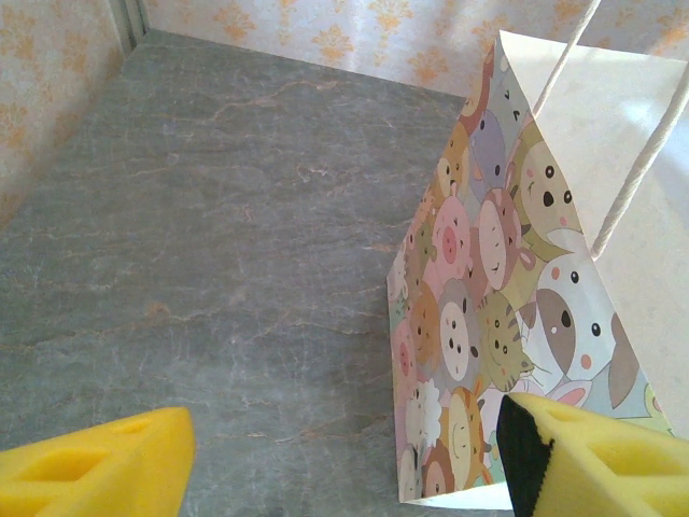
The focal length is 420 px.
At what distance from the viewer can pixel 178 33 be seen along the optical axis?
62.4 centimetres

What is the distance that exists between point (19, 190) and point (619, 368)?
22.54 inches

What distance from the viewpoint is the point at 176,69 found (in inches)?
22.83

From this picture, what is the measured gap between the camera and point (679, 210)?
236 millimetres

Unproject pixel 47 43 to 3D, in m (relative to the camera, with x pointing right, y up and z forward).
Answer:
(-0.329, 0.244, 0.474)

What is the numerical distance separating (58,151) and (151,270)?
7.83 inches

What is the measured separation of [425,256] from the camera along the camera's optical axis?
0.327 metres

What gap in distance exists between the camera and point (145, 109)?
0.532 m

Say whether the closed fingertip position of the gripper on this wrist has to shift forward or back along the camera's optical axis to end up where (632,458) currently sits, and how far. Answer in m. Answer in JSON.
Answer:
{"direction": "back", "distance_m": 0.023}

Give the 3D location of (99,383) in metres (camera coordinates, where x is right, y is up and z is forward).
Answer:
(-0.201, -0.105, 0.353)

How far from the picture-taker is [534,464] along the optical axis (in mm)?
77

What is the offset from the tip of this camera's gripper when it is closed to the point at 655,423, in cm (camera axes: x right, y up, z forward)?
(8.9, -1.2, 2.6)

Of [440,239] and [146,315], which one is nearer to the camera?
[440,239]

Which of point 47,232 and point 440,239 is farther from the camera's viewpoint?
point 47,232

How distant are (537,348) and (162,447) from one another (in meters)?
0.154

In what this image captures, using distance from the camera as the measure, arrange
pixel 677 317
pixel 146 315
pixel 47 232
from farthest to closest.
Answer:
1. pixel 47 232
2. pixel 146 315
3. pixel 677 317

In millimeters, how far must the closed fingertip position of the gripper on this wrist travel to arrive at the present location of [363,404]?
298

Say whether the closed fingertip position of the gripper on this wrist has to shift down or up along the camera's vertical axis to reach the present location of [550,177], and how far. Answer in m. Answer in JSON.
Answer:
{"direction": "up", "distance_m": 0.069}

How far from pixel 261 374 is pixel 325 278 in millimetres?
118

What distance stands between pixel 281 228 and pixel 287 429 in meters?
0.208

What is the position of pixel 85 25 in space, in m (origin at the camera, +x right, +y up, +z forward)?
(-0.321, 0.296, 0.530)

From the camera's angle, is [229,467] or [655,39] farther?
[655,39]

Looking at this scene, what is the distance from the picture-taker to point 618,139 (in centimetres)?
27.8

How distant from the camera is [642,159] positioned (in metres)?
0.113

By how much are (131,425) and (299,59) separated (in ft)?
2.122

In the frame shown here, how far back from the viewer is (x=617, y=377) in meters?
0.134

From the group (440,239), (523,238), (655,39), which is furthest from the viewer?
(655,39)
